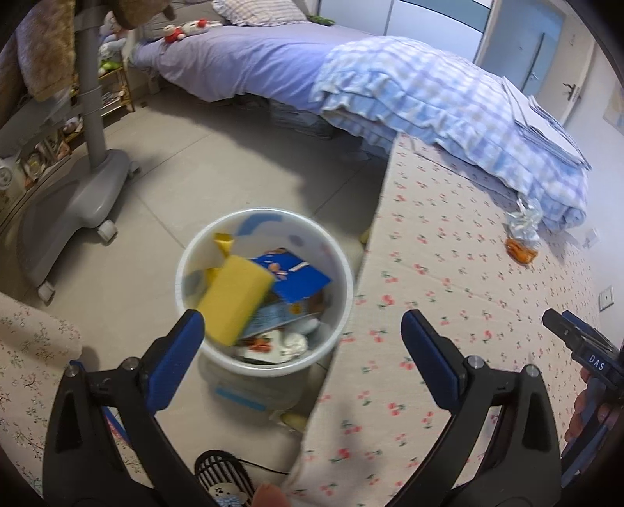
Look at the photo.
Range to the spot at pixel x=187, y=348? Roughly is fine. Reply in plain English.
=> 86 millimetres.
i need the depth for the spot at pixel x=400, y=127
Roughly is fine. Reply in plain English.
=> Around 420 millimetres.
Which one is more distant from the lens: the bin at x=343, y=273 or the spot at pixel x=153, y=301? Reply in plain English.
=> The spot at pixel x=153, y=301 sits farther back.
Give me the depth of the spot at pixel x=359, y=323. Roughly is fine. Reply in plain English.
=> 215 millimetres from the camera.
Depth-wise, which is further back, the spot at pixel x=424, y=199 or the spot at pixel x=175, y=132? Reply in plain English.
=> The spot at pixel x=175, y=132, it's more distant.
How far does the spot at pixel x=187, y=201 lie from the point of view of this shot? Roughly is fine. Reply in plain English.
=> Maybe 670 millimetres.
